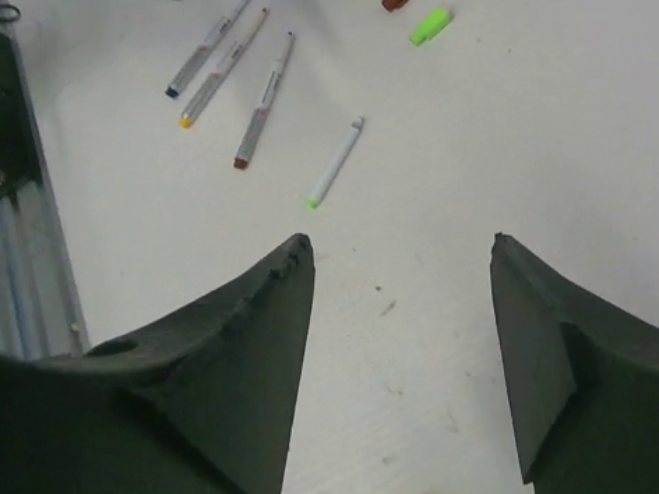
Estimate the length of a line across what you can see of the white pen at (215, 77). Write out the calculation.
Real size ≈ 13.3 cm
Edges: (181, 126), (266, 8)
Apparent size = √((266 − 181)² + (126 − 8)²) = 145 px
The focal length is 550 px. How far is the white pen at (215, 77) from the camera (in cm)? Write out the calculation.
Depth = focal length × real size ÷ apparent size = 550 × 13.3 ÷ 145 = 50.4 cm
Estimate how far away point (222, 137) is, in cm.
46.9
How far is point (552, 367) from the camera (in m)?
0.09
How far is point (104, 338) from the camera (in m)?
0.43
